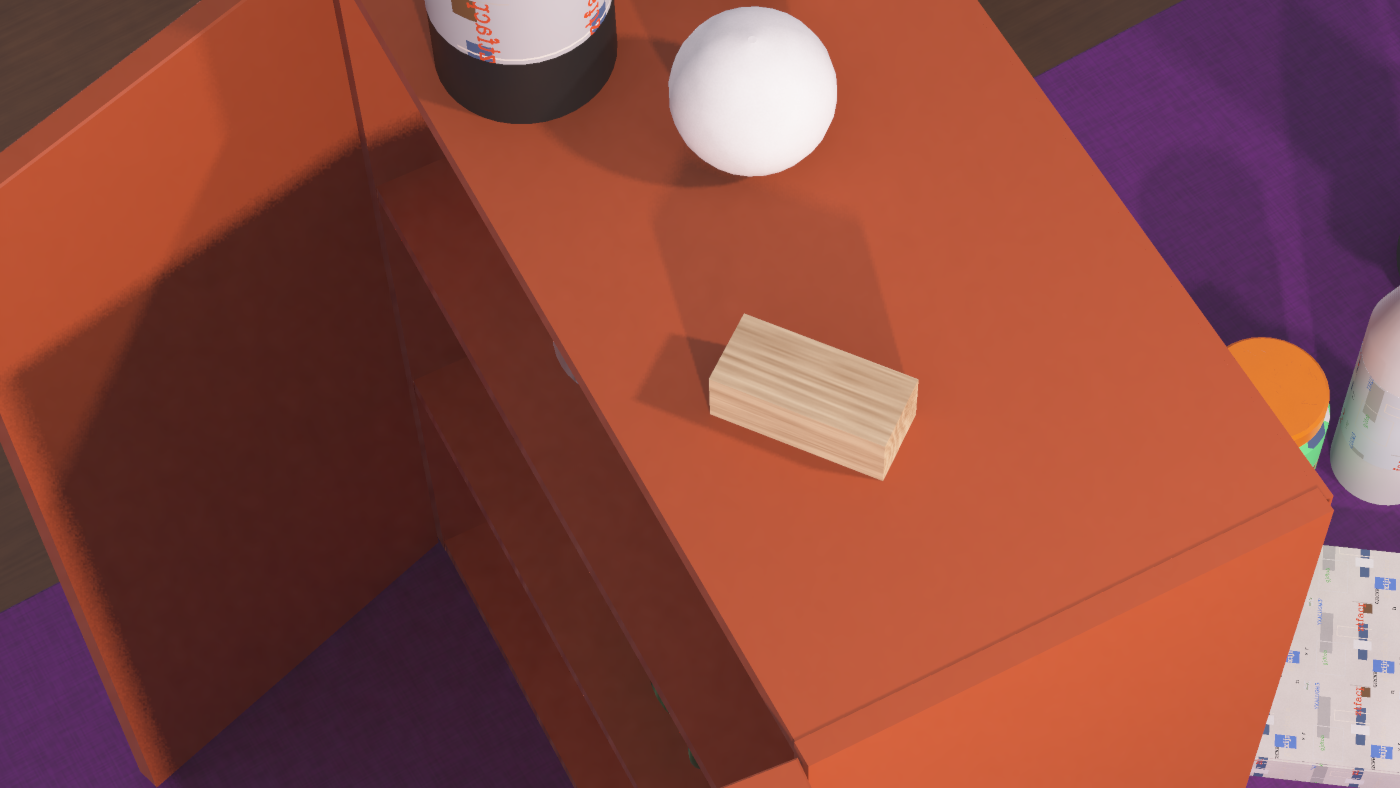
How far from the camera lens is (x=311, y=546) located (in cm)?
165.9

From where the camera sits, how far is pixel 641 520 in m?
1.369

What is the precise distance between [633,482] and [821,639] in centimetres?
25.4

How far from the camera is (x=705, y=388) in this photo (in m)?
1.198

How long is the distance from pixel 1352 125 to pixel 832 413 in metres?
0.849

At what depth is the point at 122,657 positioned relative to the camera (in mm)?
1578

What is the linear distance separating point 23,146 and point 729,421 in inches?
12.43

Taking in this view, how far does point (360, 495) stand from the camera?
1.664 metres

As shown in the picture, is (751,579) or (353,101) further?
(353,101)

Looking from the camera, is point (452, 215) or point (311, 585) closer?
point (452, 215)

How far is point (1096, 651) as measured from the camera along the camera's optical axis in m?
1.162

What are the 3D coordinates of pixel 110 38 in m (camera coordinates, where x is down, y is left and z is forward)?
(-0.324, 0.537, 2.833)

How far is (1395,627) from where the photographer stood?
1712 millimetres

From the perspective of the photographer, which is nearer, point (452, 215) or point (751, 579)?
point (751, 579)

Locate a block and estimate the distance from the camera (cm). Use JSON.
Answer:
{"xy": [813, 396], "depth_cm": 116.5}

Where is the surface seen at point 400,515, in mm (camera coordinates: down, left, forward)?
(67, 165, 1716)

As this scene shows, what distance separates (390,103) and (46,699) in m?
0.489

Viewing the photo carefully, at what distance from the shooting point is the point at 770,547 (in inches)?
45.75
